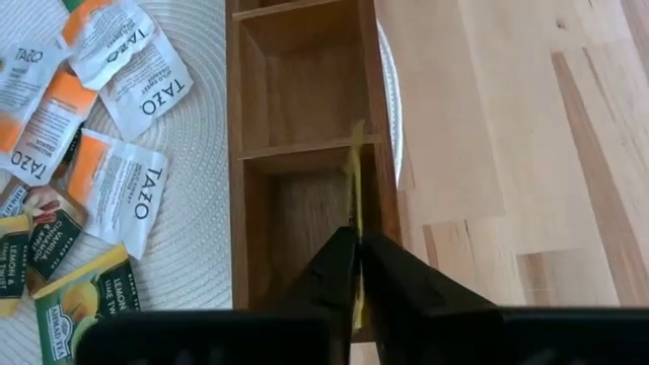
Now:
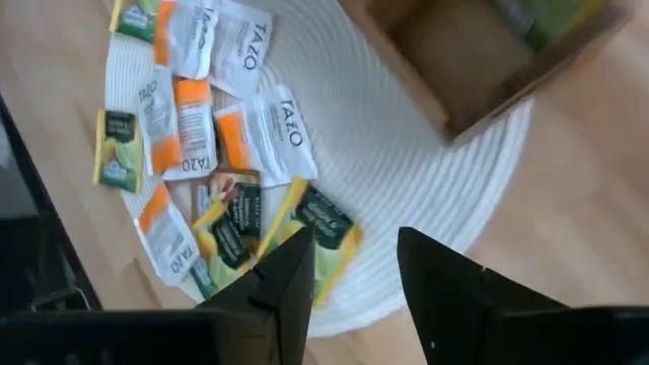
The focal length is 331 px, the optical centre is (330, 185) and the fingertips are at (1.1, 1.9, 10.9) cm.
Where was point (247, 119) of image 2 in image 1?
[111, 158]
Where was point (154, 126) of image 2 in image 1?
[10, 95]
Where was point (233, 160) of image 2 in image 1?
[72, 186]
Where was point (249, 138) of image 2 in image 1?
[101, 178]
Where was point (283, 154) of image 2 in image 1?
[122, 215]
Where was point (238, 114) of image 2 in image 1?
[106, 147]
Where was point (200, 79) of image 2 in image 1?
[88, 88]
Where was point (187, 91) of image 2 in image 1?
[67, 89]
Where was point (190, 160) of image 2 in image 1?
[24, 156]
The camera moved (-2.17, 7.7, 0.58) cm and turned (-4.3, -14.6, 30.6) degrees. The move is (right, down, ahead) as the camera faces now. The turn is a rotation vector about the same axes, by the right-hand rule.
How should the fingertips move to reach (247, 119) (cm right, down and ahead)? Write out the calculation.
Match in image 1: (111, 158)
Lens distortion: small
Without the rotation = (111, 158) rotated by (4.3, 14.6, -30.6) degrees = (222, 220)
Disparity in y = 220 - 119 = 101 px
Pixels from centre = 220 - 185 = 35 px
Depth = (focal length × move down - pixels from centre × move ahead) / disparity = (331 × 7.7 - 35 × 0.58) / 101 = (2548.7 - 20.3) / 101 = 2528.4 / 101 = 25.0 cm
Right of the camera = (x - centre x) × depth / focal length = (247 - 330) × 25.0 / 331 = -6.3 cm
Down from the camera = (y - centre y) × depth / focal length = (119 - 185) × 25.0 / 331 = -5.0 cm
From the fingertips = (right, down, depth) - fingertips = (-6.3, -5.0, 25.0) - (1.1, 1.9, 10.9) = (-7.4, -6.9, 14.1) cm
Between the fingers? no
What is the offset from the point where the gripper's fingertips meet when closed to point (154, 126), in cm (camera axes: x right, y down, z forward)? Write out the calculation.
Match in image 1: (10, 95)
Lens distortion: small
Without the rotation = (10, 95) rotated by (4.3, 14.6, -30.6) degrees = (134, 214)
Disparity in y = 214 - 126 = 88 px
Pixels from centre = 214 - 185 = 29 px
Depth = (focal length × move down - pixels from centre × move ahead) / disparity = (331 × 7.7 - 29 × 0.58) / 88 = (2548.7 - 16.82) / 88 = 2531.88 / 88 = 28.8 cm
Right of the camera ≈ -15.5 cm
Down from the camera ≈ -5.2 cm
From the fingertips = (right, down, depth) - fingertips = (-15.5, -5.2, 28.8) - (1.1, 1.9, 10.9) = (-16.6, -7.1, 17.9) cm
Between the fingers? no
